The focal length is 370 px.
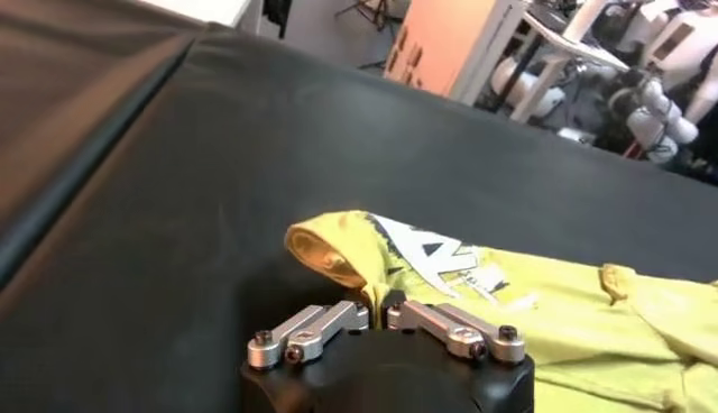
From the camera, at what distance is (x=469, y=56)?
3.906ft

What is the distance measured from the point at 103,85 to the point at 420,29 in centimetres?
145.4

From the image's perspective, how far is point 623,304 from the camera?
0.360 meters

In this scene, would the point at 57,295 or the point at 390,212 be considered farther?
the point at 390,212

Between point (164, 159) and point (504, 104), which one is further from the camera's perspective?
point (504, 104)

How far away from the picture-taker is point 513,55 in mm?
3427

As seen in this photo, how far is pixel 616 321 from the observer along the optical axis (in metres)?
0.339

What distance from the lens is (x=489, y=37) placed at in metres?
1.152

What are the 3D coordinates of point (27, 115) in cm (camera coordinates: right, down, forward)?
(-28.1, -7.8, 30.9)

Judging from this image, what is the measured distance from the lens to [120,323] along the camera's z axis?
223 millimetres

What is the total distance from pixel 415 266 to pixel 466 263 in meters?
0.064

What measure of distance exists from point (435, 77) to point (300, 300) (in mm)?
1289

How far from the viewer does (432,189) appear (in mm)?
434

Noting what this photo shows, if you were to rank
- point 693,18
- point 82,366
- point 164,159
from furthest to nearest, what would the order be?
point 693,18 → point 164,159 → point 82,366

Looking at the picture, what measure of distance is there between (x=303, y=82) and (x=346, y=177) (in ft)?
0.602

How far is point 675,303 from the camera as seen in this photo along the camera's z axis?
0.380 meters

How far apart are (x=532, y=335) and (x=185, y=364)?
0.252m

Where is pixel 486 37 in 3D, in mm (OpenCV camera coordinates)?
(398, -534, 1149)

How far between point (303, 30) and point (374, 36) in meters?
0.704

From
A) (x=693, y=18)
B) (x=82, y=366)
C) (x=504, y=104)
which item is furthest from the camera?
(x=504, y=104)

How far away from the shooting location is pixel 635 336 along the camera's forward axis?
0.329m

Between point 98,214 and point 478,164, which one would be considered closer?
point 98,214

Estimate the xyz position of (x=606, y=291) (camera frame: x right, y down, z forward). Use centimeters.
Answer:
(25.2, 8.5, 37.3)
